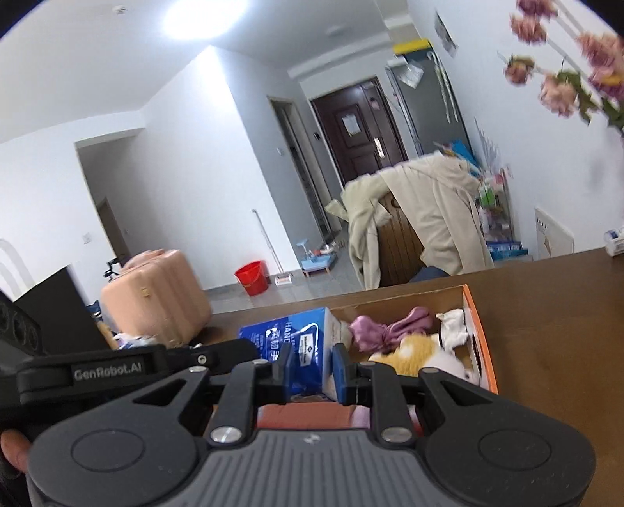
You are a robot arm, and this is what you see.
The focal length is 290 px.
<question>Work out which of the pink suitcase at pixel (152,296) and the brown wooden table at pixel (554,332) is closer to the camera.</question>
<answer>The brown wooden table</answer>
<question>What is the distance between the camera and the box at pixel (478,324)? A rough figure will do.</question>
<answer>282 mm</answer>
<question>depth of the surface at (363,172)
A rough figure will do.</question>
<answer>4374 mm</answer>
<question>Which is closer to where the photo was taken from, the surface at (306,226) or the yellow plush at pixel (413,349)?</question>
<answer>The yellow plush at pixel (413,349)</answer>
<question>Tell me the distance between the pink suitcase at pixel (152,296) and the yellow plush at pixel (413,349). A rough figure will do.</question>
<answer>566 mm</answer>
